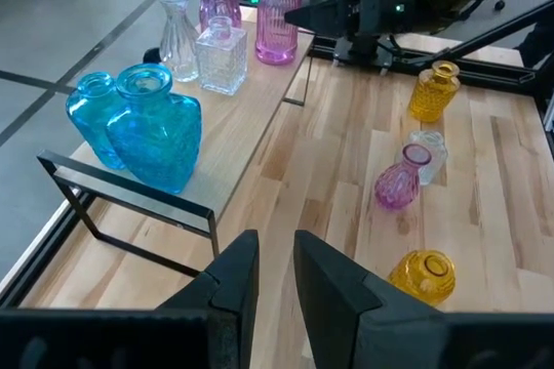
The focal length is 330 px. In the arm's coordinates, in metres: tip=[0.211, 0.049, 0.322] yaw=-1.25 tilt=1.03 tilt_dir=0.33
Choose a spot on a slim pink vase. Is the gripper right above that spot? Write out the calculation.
Slim pink vase: pixel (397, 182)
Spot straight below the gripper: below the picture
Gap right in the picture: about 0.196 m
Gap up in the picture: about 0.251 m
Picture right, in the arm's axes = (cos(yaw), sin(yaw)) = (cos(-1.25), sin(-1.25)) = (0.315, -0.949)
Picture up, in the arm's axes = (-sin(yaw), cos(yaw)) = (0.949, 0.315)
Move = gap right * picture right + gap up * picture up = 0.196 * (0.315, -0.949) + 0.251 * (0.949, 0.315) = (0.300, -0.107) m
Goal = tip + move = (0.211, 0.049) + (0.300, -0.107) = (0.511, -0.058) m
Length of the move = sqrt(0.300^2 + (-0.107)^2) = 0.319 m
Lined up (within 0.02 m)? 0.319 >= 0.02, so no
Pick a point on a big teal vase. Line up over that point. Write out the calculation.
Big teal vase: pixel (156, 126)
Spot straight below the gripper: below the picture
Gap right in the picture: about -0.092 m
Gap up in the picture: about 0.162 m
Picture right, in the arm's axes = (cos(yaw), sin(yaw)) = (cos(-1.25), sin(-1.25)) = (0.315, -0.949)
Picture up, in the arm's axes = (-sin(yaw), cos(yaw)) = (0.949, 0.315)
Move = gap right * picture right + gap up * picture up = -0.092 * (0.315, -0.949) + 0.162 * (0.949, 0.315) = (0.125, 0.138) m
Goal = tip + move = (0.211, 0.049) + (0.125, 0.138) = (0.336, 0.187) m
Length of the move = sqrt(0.125^2 + 0.138^2) = 0.186 m
Lined up to begin with (within 0.02 m)? 0.186 >= 0.02, so no
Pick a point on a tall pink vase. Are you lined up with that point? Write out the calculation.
Tall pink vase: pixel (276, 41)
Spot straight below the gripper: below the picture
Gap right in the picture: about 0.023 m
Gap up in the picture: about 0.402 m
Picture right, in the arm's axes = (cos(yaw), sin(yaw)) = (cos(-1.25), sin(-1.25)) = (0.315, -0.949)
Picture up, in the arm's axes = (-sin(yaw), cos(yaw)) = (0.949, 0.315)
Move = gap right * picture right + gap up * picture up = 0.023 * (0.315, -0.949) + 0.402 * (0.949, 0.315) = (0.389, 0.105) m
Goal = tip + move = (0.211, 0.049) + (0.389, 0.105) = (0.600, 0.154) m
Length of the move = sqrt(0.389^2 + 0.105^2) = 0.403 m
Lined up (within 0.02 m)? 0.403 >= 0.02, so no
